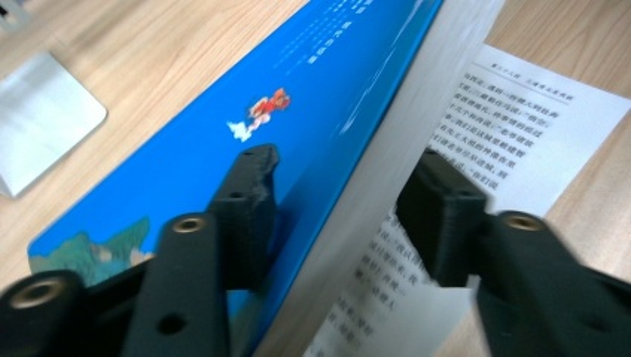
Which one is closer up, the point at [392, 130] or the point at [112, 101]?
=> point at [392, 130]
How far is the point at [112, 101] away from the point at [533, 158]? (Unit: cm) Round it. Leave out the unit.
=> 28
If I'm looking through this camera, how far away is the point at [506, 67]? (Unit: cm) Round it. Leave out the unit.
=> 18
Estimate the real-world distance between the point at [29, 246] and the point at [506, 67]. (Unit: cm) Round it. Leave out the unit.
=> 30
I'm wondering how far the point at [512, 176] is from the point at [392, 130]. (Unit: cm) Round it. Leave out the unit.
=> 11
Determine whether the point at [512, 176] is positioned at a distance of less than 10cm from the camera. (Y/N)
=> N
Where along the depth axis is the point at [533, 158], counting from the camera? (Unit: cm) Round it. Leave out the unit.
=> 16
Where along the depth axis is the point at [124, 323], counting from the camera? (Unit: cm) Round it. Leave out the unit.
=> 6
